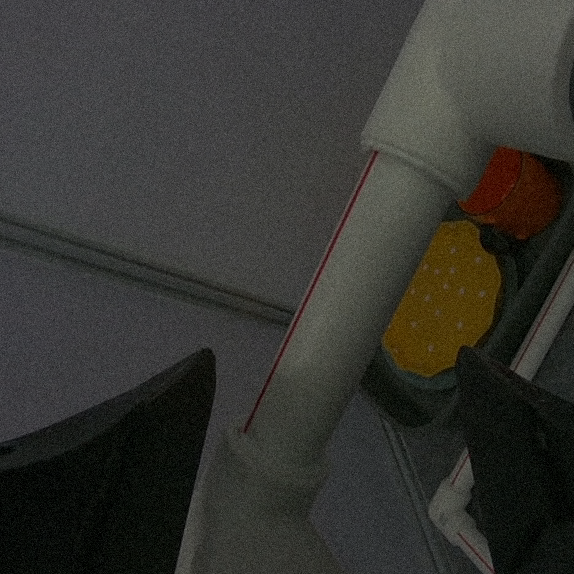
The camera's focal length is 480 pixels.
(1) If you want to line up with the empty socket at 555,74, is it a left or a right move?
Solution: Right.
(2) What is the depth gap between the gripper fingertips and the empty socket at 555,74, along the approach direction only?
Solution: About 1.1 cm.
